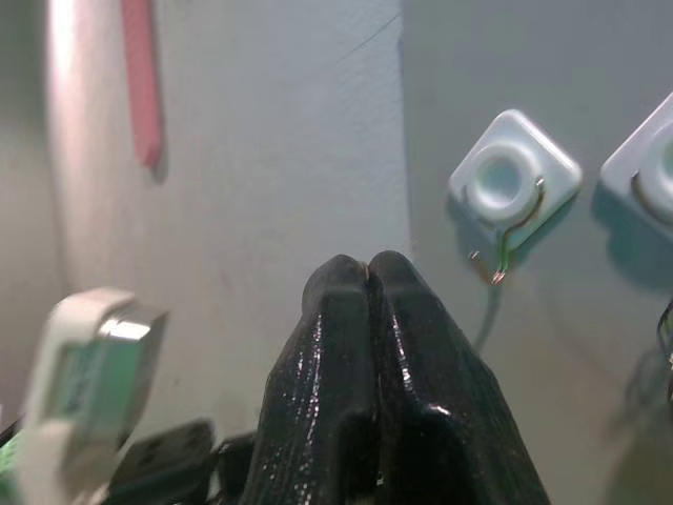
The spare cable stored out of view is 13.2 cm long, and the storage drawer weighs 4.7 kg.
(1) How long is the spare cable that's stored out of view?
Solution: The spare cable is 13.2 cm long.
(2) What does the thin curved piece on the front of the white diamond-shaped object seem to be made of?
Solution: Metal
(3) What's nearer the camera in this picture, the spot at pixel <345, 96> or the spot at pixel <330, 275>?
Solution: spot at pixel <330, 275>
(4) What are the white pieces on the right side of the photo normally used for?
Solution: Hanging things up
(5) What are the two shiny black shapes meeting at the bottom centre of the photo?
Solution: Gripper fingers
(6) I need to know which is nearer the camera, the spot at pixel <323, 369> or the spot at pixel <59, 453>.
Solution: spot at pixel <323, 369>
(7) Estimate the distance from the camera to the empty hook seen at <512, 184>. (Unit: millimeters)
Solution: 150
